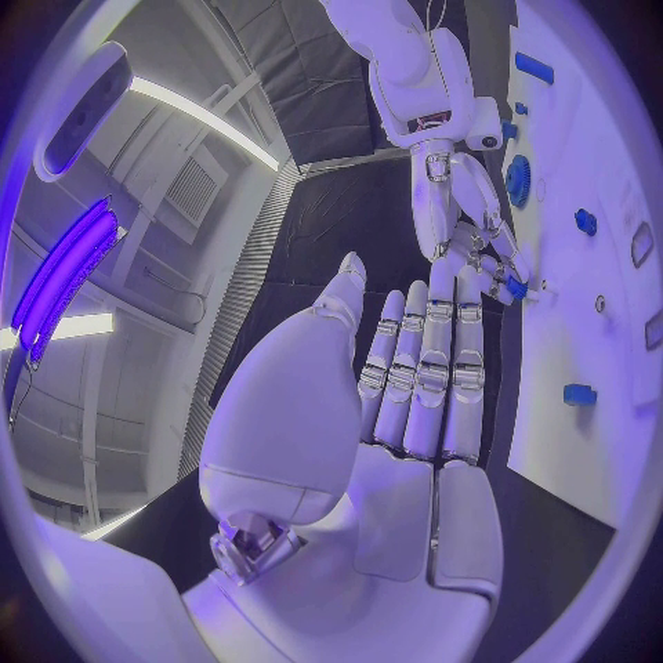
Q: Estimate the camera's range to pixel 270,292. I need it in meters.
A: 1.11
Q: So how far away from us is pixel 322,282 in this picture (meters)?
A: 0.93
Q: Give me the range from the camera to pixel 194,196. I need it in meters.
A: 1.45
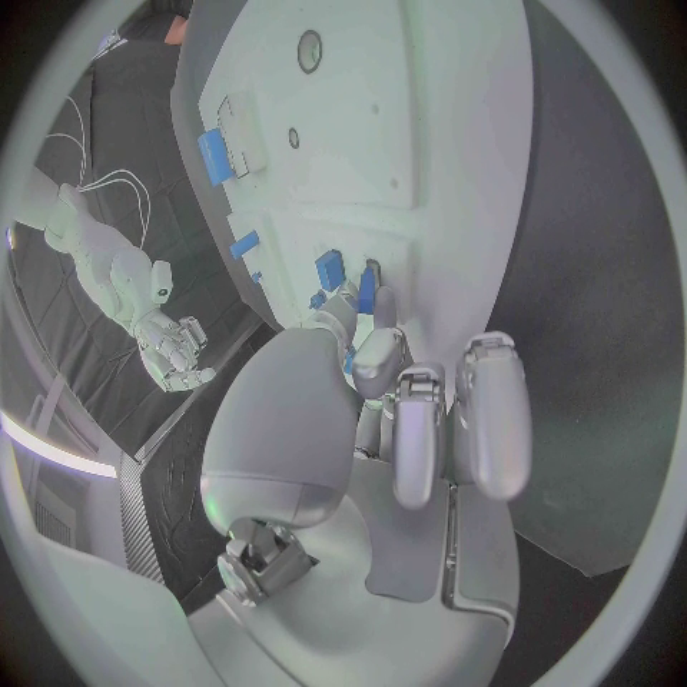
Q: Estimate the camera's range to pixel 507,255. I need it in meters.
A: 0.07
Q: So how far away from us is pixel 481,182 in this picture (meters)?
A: 0.06
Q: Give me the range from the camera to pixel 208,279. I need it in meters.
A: 0.97
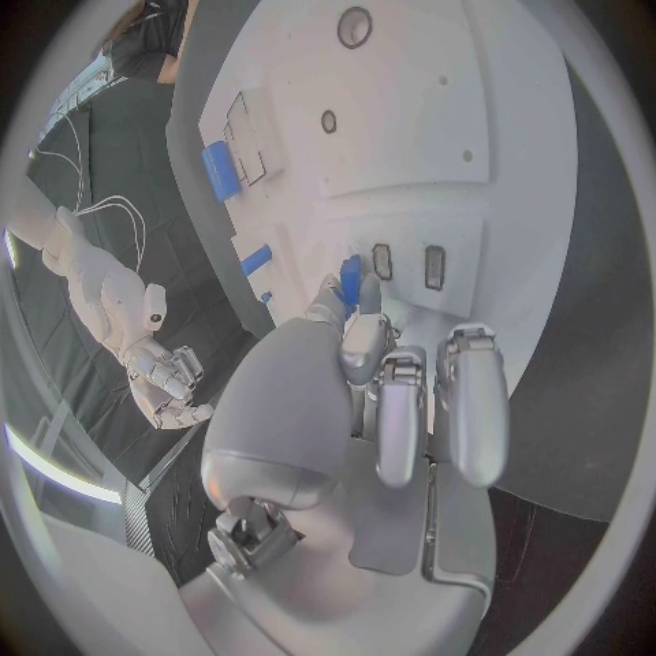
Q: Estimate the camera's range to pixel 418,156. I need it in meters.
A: 0.07
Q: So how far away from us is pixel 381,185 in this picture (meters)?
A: 0.09
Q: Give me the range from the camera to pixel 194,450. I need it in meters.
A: 0.86
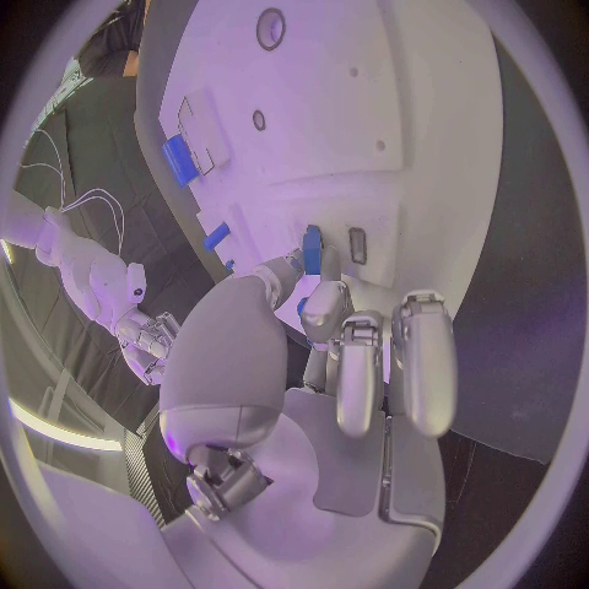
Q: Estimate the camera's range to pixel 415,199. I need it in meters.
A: 0.07
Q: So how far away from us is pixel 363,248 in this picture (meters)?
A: 0.11
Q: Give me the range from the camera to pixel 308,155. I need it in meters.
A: 0.09
